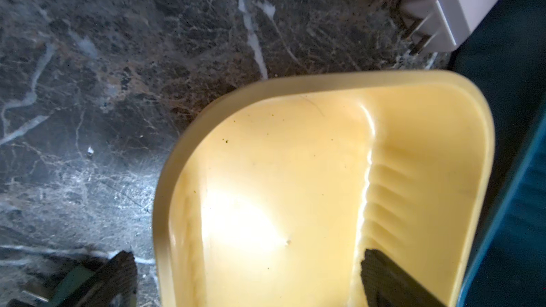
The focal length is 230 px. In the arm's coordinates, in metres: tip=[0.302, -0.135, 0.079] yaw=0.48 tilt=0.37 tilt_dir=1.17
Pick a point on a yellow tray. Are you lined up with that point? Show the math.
Yellow tray: pixel (316, 168)
Where the gripper would land: (219, 189)
Offset right in the image ≈ 0.070 m
Offset up in the image ≈ 0.007 m
Image right, in the arm's axes = (cos(yaw), sin(yaw)) = (cos(0.48), sin(0.48)) = (0.887, 0.462)
Image up, in the arm's axes = (-sin(yaw), cos(yaw)) = (-0.462, 0.887)
Move = offset right × image right + offset up × image up = 0.070 × (0.887, 0.462) + 0.007 × (-0.462, 0.887) = (0.059, 0.039) m
New position = tip + move = (0.302, -0.135) + (0.059, 0.039) = (0.361, -0.096) m
Distance to move = √(0.059² + 0.039²) = 0.071 m
Lined up (within 0.02 m)? 0.071 ≥ 0.02, so no
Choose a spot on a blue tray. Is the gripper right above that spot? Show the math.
Blue tray: pixel (520, 55)
Where the gripper would land: (219, 189)
Offset right in the image ≈ 0.171 m
Offset up in the image ≈ 0.079 m
Image right, in the arm's axes = (cos(yaw), sin(yaw)) = (cos(0.48), sin(0.48)) = (0.887, 0.462)
Image up, in the arm's axes = (-sin(yaw), cos(yaw)) = (-0.462, 0.887)
Move = offset right × image right + offset up × image up = 0.171 × (0.887, 0.462) + 0.079 × (-0.462, 0.887) = (0.115, 0.149) m
New position = tip + move = (0.302, -0.135) + (0.115, 0.149) = (0.417, 0.014) m
Distance to move = √(0.115² + 0.149²) = 0.188 m
Lined up (within 0.02 m)? 0.188 ≥ 0.02, so no
